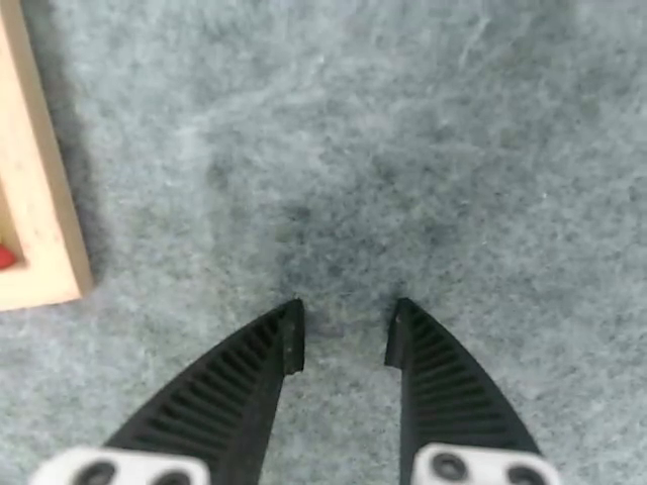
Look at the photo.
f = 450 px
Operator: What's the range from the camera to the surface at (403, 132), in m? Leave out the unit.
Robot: 0.110
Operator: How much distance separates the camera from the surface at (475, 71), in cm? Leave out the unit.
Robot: 10.8
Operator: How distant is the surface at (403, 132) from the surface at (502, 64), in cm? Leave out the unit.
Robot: 2.8
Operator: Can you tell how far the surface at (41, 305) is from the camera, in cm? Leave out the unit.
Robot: 11.6
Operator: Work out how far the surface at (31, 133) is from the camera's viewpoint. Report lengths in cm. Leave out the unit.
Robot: 9.7
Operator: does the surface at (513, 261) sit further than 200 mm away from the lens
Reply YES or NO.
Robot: NO
